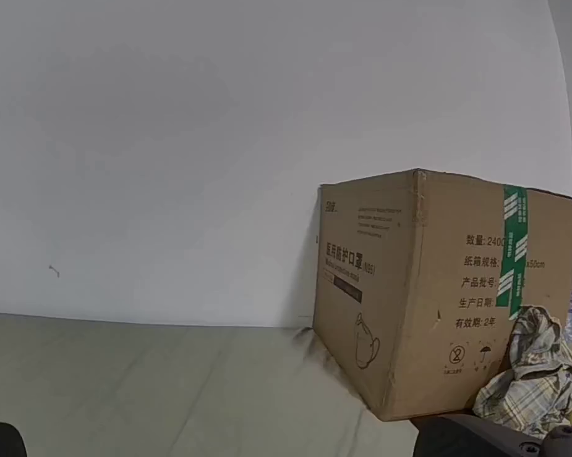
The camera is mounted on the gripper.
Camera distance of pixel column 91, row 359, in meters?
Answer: The depth is 0.763 m.
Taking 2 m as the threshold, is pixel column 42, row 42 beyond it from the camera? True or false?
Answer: False
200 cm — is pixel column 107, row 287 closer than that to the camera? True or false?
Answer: True
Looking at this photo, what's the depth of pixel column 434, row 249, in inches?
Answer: Roughly 24.5 in from the viewpoint.
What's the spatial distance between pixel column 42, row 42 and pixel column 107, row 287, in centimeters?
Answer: Around 95.8 cm.
